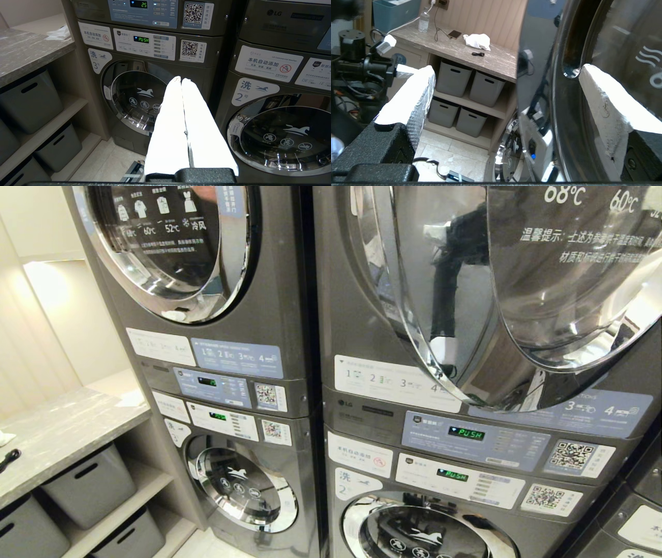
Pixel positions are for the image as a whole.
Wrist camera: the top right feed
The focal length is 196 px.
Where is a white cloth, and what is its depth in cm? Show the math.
Pixel: (478, 41)
Edge pixels: (464, 42), (490, 42)
Span in pixels = 490 − 464 = 26 px
Actual span ≈ 21.3 cm
Distance from the camera = focal length × actual span / span in pixels = 196 × 21.3 / 26 = 160.6 cm
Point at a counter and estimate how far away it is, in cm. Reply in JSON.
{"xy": [466, 51], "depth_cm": 149.8}
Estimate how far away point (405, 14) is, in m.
1.44
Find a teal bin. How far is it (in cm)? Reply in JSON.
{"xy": [396, 10], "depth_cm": 129.7}
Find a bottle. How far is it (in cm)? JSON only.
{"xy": [423, 20], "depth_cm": 145.0}
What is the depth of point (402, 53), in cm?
140.6
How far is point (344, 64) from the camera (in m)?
0.51
